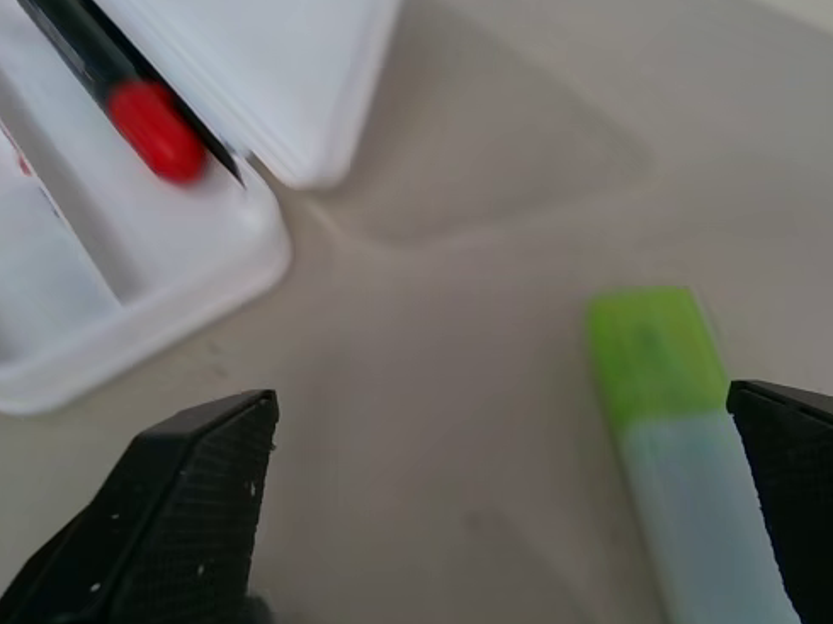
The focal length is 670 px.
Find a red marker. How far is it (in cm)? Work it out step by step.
Location: (140, 104)
Edge pixels: (89, 90), (128, 58)
Span in the image = √((128 - 89)² + (90 - 58)²) = 50 px
True span ≈ 1.5 cm
Depth = focal length · true span / span in the image = 670 · 1.5 / 50 = 20.1 cm
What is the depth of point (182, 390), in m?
0.150
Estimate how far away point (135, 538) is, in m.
0.060
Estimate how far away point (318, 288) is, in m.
0.168
